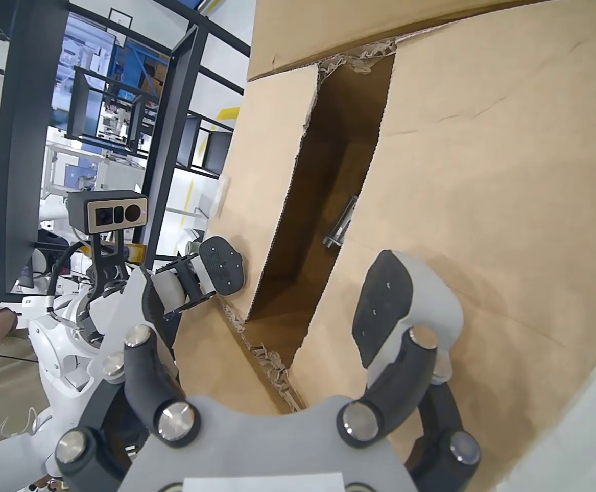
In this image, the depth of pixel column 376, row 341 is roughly 90 millimeters.
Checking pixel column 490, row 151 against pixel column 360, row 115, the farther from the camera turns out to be pixel column 360, row 115.
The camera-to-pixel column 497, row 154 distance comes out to 90 millimeters.
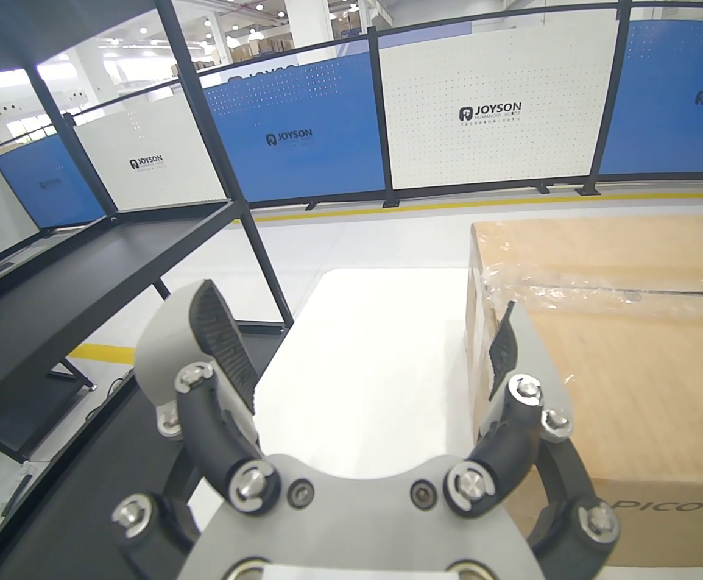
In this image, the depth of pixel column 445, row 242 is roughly 1756 millimeters.
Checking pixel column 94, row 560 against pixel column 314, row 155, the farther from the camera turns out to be pixel column 314, row 155.
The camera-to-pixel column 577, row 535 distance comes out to 55 millimeters.
